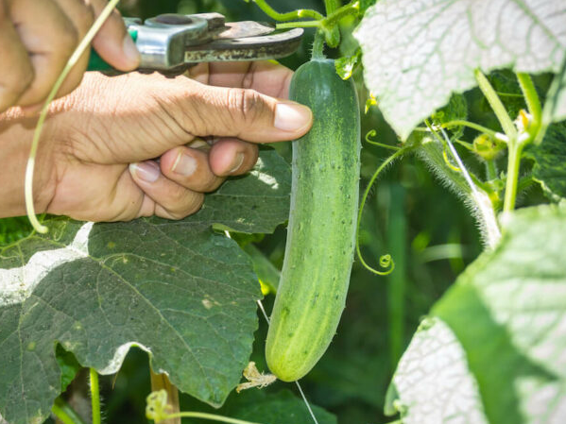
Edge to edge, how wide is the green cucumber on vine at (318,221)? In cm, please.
Probably around 3.5 cm.
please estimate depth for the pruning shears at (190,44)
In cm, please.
About 64.0 cm.
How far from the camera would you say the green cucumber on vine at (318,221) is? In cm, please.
Maybe 64.5 cm.
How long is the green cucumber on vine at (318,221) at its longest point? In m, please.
Probably 0.173 m.
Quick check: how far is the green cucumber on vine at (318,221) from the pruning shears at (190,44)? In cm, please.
Just about 11.7 cm.
